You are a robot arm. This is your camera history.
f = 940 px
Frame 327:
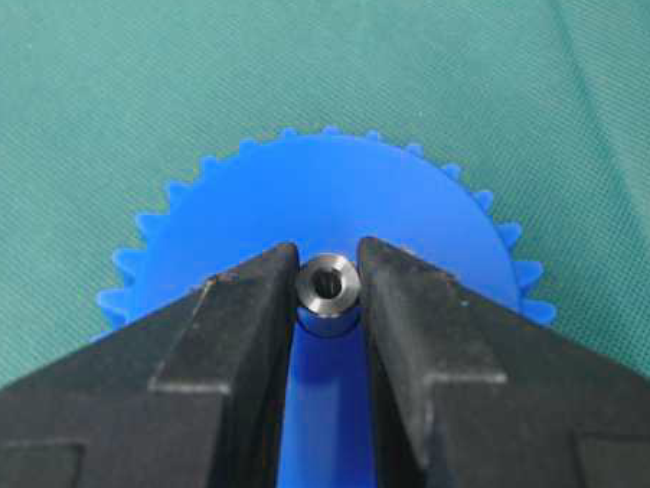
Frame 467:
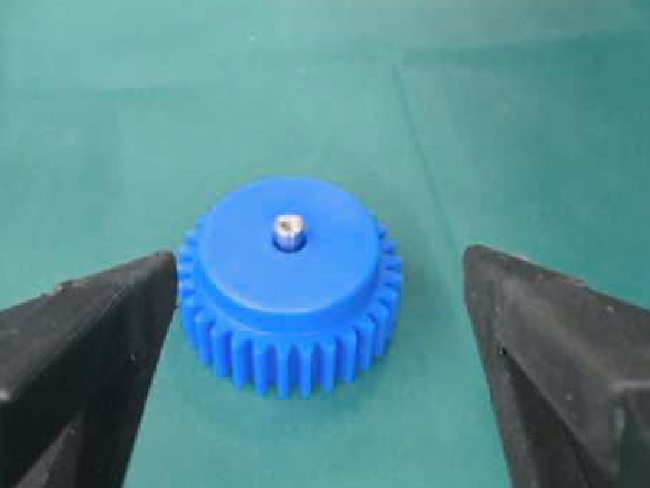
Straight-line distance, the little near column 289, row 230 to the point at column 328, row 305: 0.034 m.
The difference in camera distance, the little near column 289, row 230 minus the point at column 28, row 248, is -0.071 m.
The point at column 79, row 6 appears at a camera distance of 0.557 m.
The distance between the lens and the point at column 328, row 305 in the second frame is 0.350 m.
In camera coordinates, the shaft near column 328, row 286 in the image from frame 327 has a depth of 0.165 m.
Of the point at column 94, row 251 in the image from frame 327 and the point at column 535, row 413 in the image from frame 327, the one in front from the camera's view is the point at column 535, row 413 in the image from frame 327.
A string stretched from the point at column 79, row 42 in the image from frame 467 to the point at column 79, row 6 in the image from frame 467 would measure 0.033 m.
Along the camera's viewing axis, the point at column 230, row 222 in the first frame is 0.172 m out.
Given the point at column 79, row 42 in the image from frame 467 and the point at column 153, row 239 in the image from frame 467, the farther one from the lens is the point at column 79, row 42 in the image from frame 467.
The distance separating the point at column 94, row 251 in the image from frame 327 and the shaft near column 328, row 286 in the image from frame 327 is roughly 0.080 m.
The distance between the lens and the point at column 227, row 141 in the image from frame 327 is 0.232 m.
